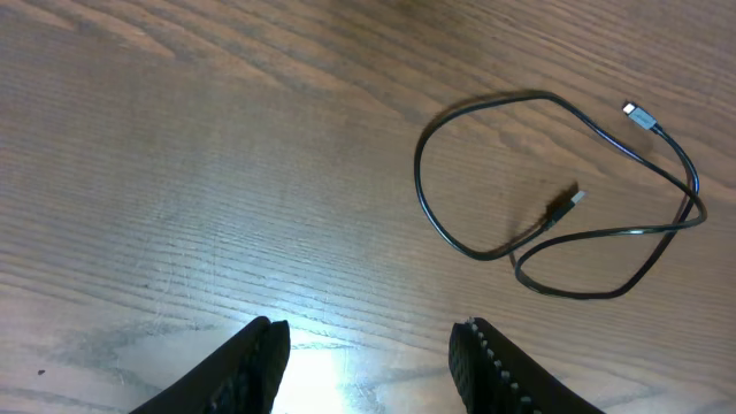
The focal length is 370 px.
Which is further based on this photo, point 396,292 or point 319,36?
point 396,292

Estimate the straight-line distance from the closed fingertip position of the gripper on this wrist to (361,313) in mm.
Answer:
207

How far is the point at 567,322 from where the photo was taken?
32.8cm

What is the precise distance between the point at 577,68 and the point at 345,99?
0.617 ft

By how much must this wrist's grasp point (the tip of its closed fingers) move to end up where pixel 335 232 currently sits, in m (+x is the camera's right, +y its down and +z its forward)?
(-0.026, -0.014, 0.187)

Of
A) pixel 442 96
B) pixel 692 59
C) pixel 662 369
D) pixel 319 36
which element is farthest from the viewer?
pixel 662 369

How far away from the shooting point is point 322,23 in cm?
25.9

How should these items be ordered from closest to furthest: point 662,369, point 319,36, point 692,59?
point 319,36, point 692,59, point 662,369

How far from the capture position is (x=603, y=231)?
1.052 feet

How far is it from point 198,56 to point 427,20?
16.2 cm

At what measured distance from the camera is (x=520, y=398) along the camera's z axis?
0.211ft

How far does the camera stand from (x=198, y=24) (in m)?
0.247

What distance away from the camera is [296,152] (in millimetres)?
269

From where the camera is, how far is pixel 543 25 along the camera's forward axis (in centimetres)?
28.6

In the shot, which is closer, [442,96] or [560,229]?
[442,96]

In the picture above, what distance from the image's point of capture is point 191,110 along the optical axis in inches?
9.99

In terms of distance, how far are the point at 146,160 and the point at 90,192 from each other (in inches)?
1.70

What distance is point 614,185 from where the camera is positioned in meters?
0.316

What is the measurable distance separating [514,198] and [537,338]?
0.128m

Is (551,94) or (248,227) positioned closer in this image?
(248,227)

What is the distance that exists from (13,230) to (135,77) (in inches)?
5.14

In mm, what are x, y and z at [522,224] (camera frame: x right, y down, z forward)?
(125, 14, 307)

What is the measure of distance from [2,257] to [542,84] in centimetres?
40.5

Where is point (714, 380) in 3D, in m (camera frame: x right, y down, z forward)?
(0.339, 0.170, 0.365)

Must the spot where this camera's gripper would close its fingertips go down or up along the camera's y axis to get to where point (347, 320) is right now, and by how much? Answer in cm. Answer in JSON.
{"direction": "down", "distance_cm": 5.5}

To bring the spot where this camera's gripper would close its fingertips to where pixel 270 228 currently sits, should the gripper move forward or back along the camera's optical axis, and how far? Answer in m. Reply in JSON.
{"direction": "forward", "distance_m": 0.179}

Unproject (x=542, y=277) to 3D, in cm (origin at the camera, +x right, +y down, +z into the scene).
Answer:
(14.6, 6.0, 31.7)
